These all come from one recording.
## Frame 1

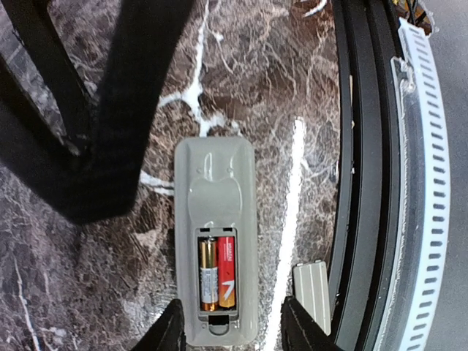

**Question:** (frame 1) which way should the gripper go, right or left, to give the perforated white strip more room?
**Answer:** Left.

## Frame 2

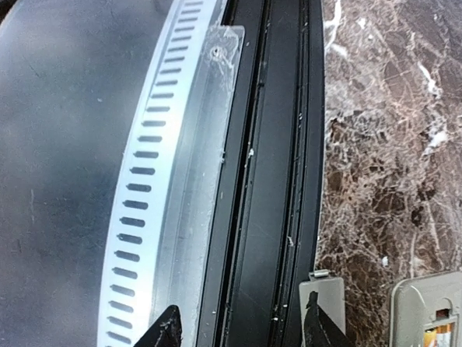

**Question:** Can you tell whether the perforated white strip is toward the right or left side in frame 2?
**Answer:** Left.

